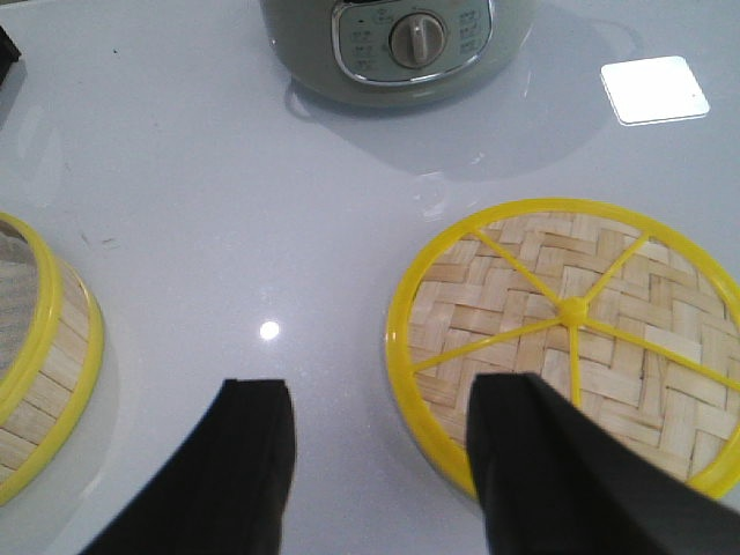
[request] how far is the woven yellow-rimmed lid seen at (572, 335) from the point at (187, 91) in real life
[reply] 0.438 m
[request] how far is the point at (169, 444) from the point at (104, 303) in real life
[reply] 0.132 m
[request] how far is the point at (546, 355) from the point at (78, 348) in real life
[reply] 0.298 m
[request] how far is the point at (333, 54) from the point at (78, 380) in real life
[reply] 0.300 m
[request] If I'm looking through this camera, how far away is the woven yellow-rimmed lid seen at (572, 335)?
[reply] 0.329 m
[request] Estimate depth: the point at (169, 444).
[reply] 0.364 m
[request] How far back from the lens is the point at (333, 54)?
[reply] 0.450 m
